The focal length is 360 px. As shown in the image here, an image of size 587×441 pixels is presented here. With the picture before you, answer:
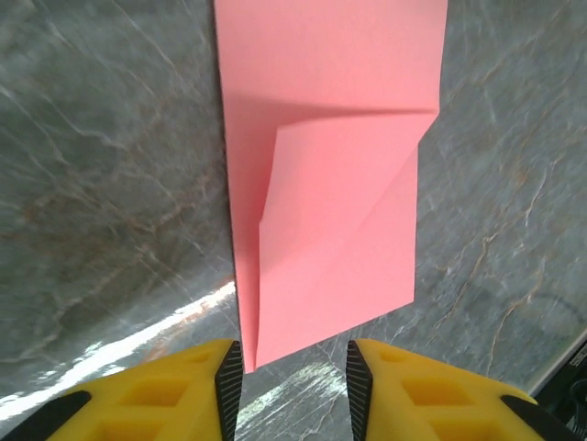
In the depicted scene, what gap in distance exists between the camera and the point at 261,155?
0.12 meters

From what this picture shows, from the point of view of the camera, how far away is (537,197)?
234mm

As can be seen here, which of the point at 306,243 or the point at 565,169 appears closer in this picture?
the point at 306,243

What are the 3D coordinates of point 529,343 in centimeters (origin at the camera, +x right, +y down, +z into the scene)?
(18.0, 9.1, 26.8)

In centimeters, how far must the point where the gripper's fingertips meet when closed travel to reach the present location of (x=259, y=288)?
4.2

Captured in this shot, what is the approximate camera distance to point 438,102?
0.17 m

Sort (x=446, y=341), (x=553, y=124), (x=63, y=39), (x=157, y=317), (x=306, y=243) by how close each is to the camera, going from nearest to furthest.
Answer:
(x=63, y=39) → (x=157, y=317) → (x=306, y=243) → (x=446, y=341) → (x=553, y=124)

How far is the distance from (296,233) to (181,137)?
5.4 centimetres

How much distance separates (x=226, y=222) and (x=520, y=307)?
0.23m

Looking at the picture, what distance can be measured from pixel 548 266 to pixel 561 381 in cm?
12.6

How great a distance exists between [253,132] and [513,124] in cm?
16.4

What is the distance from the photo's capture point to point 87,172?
3.82 inches

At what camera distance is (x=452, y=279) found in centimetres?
19.8

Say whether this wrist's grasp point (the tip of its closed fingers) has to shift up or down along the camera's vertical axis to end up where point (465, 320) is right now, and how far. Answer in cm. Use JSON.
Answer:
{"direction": "down", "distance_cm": 2.4}

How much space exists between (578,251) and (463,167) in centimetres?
18.1

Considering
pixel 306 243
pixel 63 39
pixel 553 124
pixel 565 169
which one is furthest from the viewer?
pixel 565 169

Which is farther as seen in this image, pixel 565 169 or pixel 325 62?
pixel 565 169

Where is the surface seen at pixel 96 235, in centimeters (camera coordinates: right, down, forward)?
(-5.4, 0.4, 10.1)

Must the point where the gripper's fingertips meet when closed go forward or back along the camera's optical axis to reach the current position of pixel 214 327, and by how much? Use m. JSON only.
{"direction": "forward", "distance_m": 0.032}

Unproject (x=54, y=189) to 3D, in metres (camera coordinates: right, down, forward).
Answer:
(-0.061, -0.008, 0.094)

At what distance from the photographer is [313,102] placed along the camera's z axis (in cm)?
13.1

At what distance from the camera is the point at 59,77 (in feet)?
0.29

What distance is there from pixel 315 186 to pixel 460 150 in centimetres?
9.1

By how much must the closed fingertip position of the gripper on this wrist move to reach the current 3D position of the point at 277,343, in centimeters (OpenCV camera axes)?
(-0.6, 1.3, 4.8)

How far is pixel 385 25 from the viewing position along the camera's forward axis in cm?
14.2

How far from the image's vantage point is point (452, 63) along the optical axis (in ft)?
0.55

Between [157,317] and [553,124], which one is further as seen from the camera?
[553,124]
